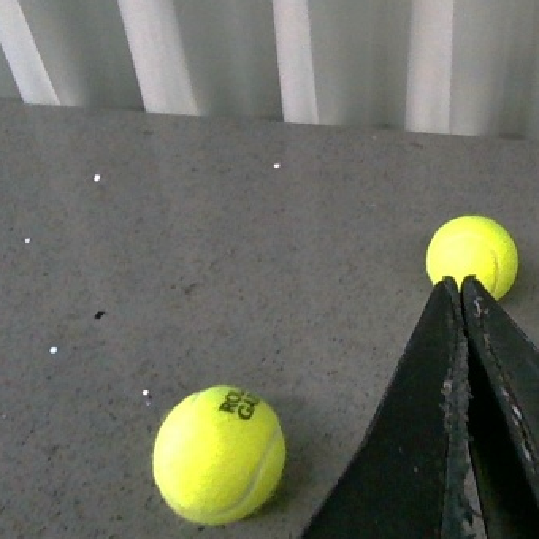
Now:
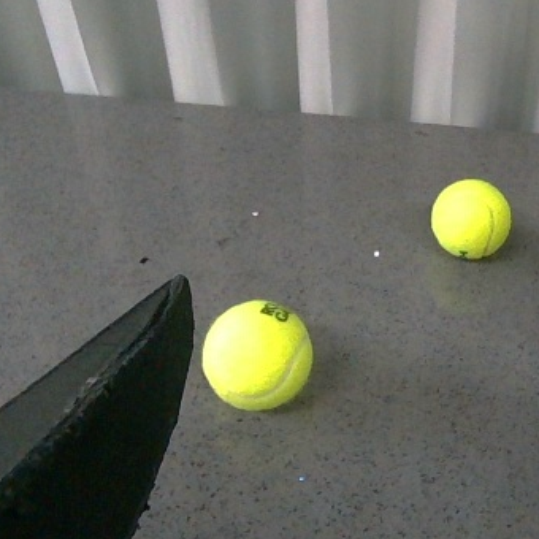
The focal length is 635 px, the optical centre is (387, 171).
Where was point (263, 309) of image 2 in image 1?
[224, 404]
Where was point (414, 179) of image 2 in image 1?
[408, 203]
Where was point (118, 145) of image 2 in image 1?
[78, 166]
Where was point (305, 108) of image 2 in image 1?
[288, 117]
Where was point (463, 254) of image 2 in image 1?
hidden
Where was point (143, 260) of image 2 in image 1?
[98, 315]
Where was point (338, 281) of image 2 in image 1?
[320, 338]
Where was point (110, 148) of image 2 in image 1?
[69, 170]
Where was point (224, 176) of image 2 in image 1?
[195, 204]
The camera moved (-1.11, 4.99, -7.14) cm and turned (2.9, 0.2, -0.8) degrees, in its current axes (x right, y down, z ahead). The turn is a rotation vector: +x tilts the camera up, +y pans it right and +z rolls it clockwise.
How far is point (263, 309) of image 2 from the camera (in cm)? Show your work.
Match in image 1: (224, 404)
Lens distortion: small
Without the rotation = (224, 404) rotated by (-2.9, -0.2, 0.8) degrees = (215, 439)
Shift in y = 439 - 309 = 130 px
Pixels from centre = 439 - 171 = 268 px
Depth = (focal length * move down - pixels from centre * move ahead) / shift = (635 * 4.99 - 268 * (-7.14)) / 130 = (3168.65 - (-1913.52)) / 130 = 5082.17 / 130 = 39.1 cm
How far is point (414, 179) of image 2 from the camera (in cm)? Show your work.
Match in image 1: (408, 203)
Lens distortion: small
Without the rotation = (408, 203) rotated by (-2.9, -0.2, 0.8) degrees = (405, 236)
Shift in y = 236 - 179 = 57 px
Pixels from centre = 236 - 171 = 65 px
Depth = (focal length * move down - pixels from centre * move ahead) / shift = (635 * 4.99 - 65 * (-7.14)) / 57 = (3168.65 - (-464.1)) / 57 = 3632.75 / 57 = 63.7 cm
